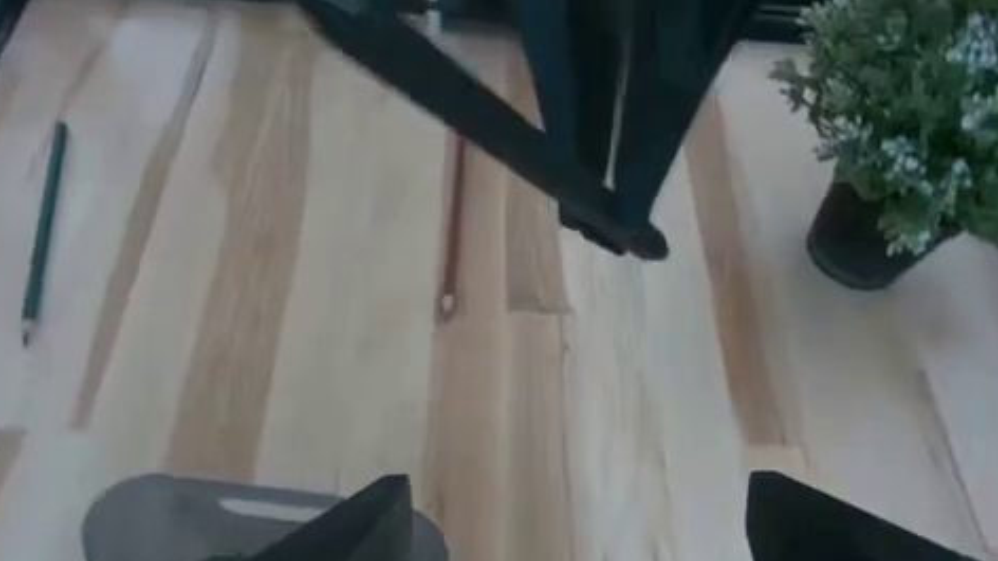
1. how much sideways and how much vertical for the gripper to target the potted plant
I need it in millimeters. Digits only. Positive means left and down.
(-188, -63)
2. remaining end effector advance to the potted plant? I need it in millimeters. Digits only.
210
